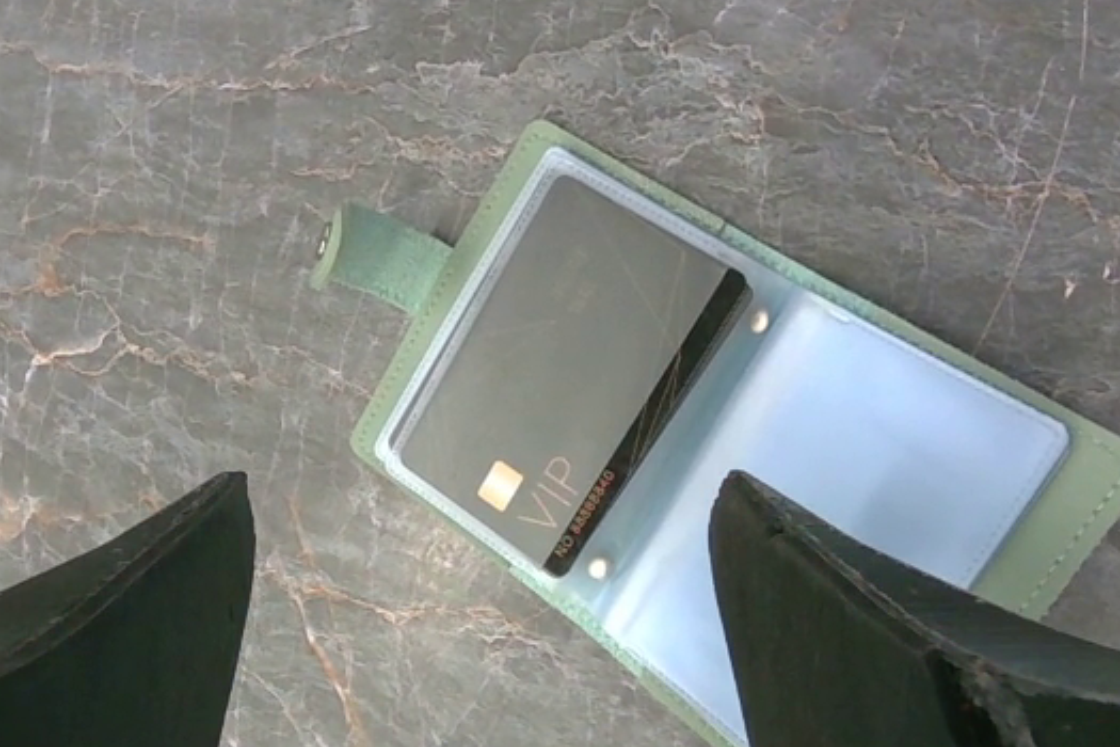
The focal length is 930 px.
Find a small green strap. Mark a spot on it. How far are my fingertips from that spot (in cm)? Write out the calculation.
Where the fingertips would meet: pixel (480, 489), depth ≈ 15.0 cm
Small green strap: pixel (378, 255), depth ≈ 24.0 cm
Forward = object depth − fingertip depth = 24.0 − 15.0 = 9.0 cm
Right of the fingertips ≈ -2.7 cm
Down from the fingertips ≈ -5.1 cm
Total distance = √(forward² + right² + down²) = √(9.0² + (-2.7)² + (-5.1)²) = 10.7 cm
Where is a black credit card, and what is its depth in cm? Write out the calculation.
Position in the image: (598, 327)
Edge pixels: (469, 511), (656, 225)
Apparent span = √((656 − 469)² + (511 − 225)²) = 342 px
Real span ≈ 8.4 cm
Depth = focal length × real span ÷ apparent span = 930 × 8.4 ÷ 342 = 22.8 cm
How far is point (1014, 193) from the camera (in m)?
0.20
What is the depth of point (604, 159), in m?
0.23
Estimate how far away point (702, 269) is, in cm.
21.4
